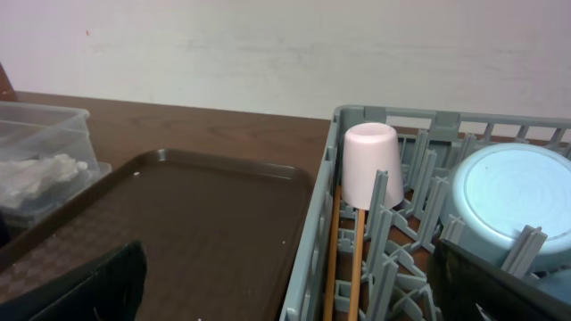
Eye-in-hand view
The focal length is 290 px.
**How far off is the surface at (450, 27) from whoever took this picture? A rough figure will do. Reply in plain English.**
The distance between the lens and the surface at (450, 27) is 19 inches.

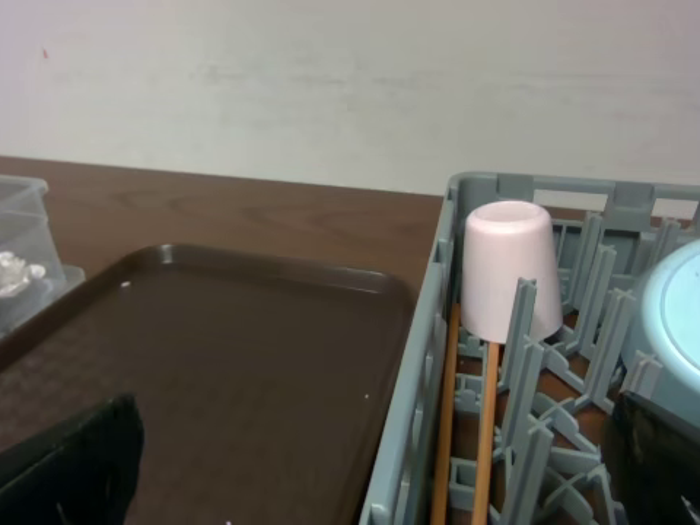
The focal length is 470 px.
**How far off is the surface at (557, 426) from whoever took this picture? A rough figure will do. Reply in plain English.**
The distance between the lens and the surface at (557, 426) is 11 inches.

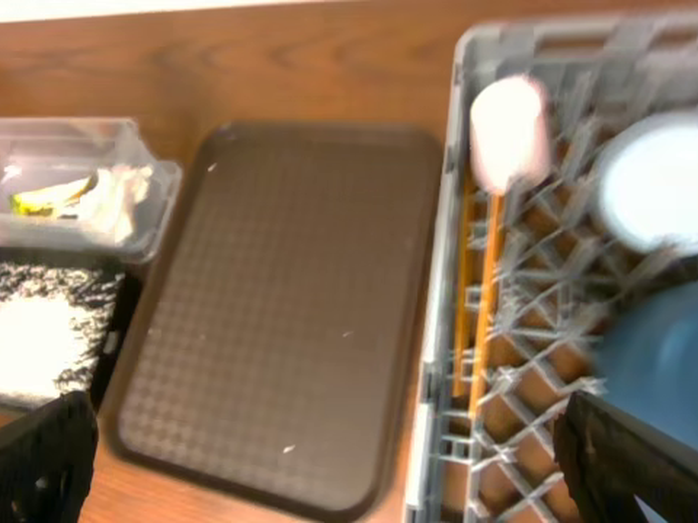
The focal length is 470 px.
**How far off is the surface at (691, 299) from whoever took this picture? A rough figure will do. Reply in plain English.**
The distance between the lens and the surface at (691, 299) is 13 inches.

